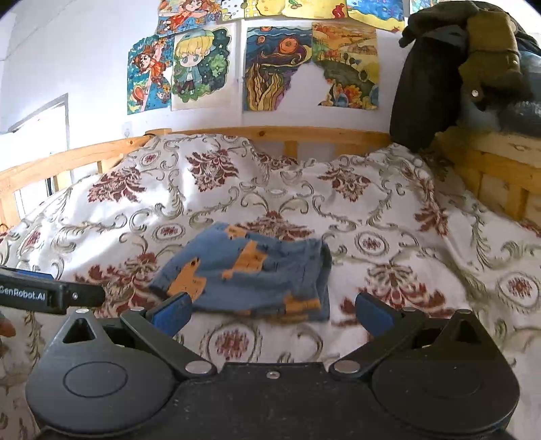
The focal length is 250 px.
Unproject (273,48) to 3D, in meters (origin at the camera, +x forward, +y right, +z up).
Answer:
(0.800, -0.003, 0.724)

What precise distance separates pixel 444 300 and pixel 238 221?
0.436 meters

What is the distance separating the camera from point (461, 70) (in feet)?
1.159

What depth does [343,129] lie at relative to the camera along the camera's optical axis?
84.9 centimetres

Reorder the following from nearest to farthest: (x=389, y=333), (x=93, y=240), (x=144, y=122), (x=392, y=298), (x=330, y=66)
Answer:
(x=389, y=333), (x=392, y=298), (x=93, y=240), (x=330, y=66), (x=144, y=122)

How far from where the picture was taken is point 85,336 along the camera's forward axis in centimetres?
6.5

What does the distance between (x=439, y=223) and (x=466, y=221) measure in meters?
0.057

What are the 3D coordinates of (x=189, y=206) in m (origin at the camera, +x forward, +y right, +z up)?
(0.595, -0.209, 0.066)

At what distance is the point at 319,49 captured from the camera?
2.574ft

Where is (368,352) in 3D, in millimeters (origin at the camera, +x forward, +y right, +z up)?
(61, 26, -33)

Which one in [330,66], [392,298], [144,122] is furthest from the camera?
[144,122]

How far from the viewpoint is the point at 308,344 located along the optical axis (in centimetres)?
24.8

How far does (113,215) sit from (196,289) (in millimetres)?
287

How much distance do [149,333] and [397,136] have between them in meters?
0.745

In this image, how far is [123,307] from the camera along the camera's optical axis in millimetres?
279

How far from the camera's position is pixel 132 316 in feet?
0.253

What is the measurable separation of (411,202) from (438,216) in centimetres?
12.3

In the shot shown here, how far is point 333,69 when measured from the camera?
2.668ft

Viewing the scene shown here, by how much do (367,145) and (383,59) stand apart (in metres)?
0.393

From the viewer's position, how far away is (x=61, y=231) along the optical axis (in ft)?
1.103

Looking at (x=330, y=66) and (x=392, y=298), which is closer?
(x=392, y=298)

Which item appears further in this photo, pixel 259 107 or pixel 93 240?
pixel 259 107

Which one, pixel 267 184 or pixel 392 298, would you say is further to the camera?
pixel 267 184
